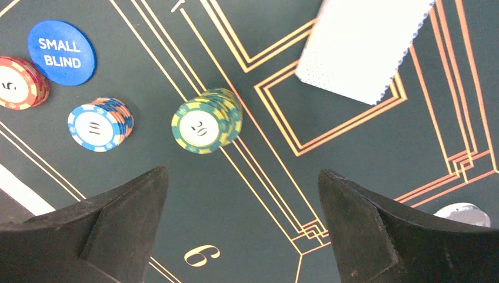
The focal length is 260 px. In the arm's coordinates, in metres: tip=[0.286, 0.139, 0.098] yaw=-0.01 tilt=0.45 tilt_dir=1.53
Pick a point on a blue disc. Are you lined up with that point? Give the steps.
Blue disc: pixel (61, 50)
Spot straight below the gripper: (242, 122)
Error right in the image ≈ -0.139 m
Error up in the image ≈ 0.061 m
Image right, in the arm's axes = (cos(yaw), sin(yaw)) = (cos(-0.01), sin(-0.01)) = (1.000, -0.010)
Image up, in the arm's axes = (-sin(yaw), cos(yaw)) = (0.010, 1.000)
Move = error right × image right + error up × image up = -0.139 × (1.000, -0.010) + 0.061 × (0.010, 1.000) = (-0.138, 0.062) m
Goal = tip + move = (0.286, 0.139) + (-0.138, 0.062) = (0.148, 0.201) m
Distance to move = √((-0.138)² + 0.062²) = 0.151 m
Lined up (within 0.02 m)? 0.151 ≥ 0.02, so no
